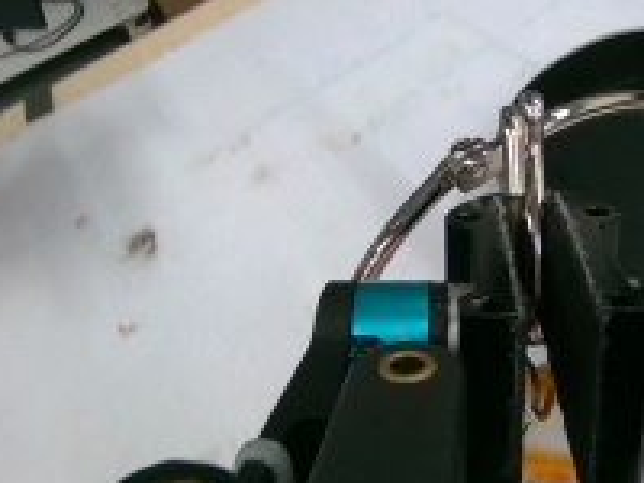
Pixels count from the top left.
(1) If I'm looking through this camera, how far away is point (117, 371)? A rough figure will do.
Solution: Approximately 14 in.
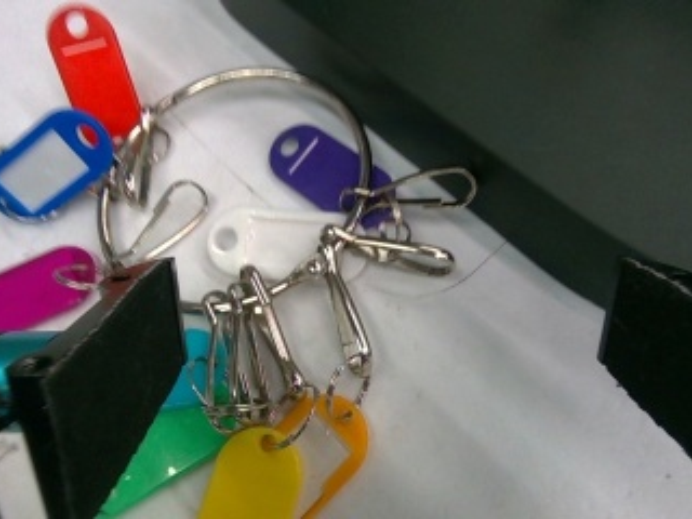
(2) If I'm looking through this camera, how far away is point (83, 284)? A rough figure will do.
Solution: Approximately 6 in.
